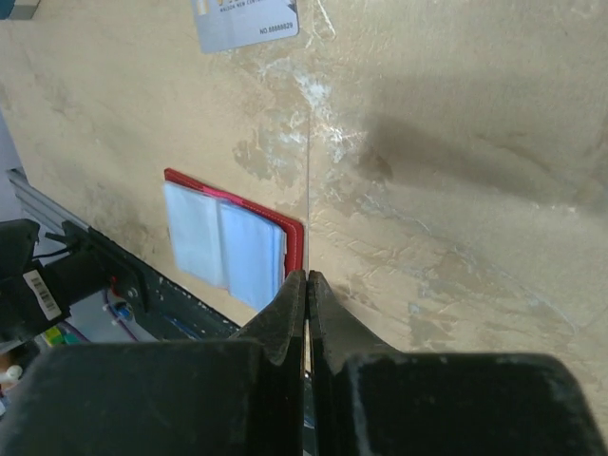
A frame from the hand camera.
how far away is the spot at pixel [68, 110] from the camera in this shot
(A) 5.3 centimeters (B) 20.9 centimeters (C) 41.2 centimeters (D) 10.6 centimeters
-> (C)
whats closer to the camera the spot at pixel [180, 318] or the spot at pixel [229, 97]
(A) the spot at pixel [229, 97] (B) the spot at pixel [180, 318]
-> (A)
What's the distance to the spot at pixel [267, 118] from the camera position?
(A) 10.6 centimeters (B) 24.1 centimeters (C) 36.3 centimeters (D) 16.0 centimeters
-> (B)
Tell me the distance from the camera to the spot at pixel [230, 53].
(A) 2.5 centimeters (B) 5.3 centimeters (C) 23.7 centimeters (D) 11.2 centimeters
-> (C)
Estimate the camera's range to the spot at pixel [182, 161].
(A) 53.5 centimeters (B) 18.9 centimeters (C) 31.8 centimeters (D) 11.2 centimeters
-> (C)
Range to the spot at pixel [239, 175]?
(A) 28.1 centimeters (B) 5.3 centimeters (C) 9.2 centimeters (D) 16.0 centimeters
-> (A)
